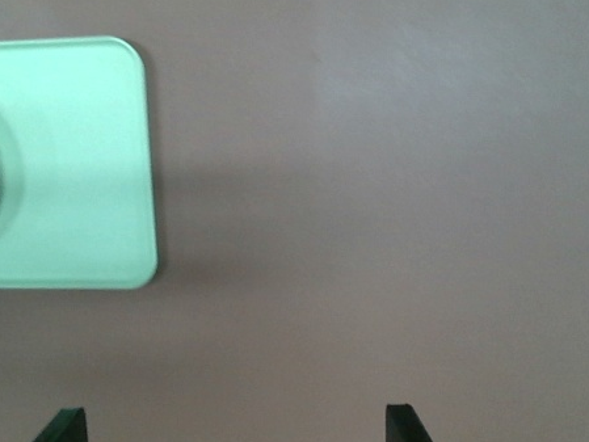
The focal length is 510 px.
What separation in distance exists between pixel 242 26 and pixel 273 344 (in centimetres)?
34.1

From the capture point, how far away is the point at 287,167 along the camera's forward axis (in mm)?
533

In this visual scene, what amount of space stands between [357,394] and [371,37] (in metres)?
0.39

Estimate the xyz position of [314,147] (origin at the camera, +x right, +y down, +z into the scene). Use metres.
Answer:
(0.020, -0.076, 0.528)

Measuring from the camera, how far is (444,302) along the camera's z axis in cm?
55.4

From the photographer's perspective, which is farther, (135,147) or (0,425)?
(0,425)

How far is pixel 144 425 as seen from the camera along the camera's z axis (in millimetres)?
598

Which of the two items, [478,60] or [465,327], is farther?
[465,327]

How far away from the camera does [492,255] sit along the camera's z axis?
0.54 metres

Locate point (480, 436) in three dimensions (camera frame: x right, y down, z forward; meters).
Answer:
(0.212, 0.246, 0.582)

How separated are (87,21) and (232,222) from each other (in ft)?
0.83

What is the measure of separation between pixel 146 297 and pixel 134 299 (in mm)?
15

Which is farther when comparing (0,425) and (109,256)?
(0,425)

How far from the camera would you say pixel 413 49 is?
0.51m

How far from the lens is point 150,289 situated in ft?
1.85

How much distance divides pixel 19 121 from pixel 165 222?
0.624 ft

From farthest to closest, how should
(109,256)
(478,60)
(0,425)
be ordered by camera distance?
(0,425), (109,256), (478,60)

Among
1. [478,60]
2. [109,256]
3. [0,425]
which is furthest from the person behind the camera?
[0,425]

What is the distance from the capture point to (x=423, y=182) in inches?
20.89

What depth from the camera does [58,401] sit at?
59.7 centimetres

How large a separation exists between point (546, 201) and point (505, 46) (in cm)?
16.1

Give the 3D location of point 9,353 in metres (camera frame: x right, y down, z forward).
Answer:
(-0.342, 0.159, 0.588)

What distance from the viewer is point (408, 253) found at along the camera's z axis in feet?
1.79
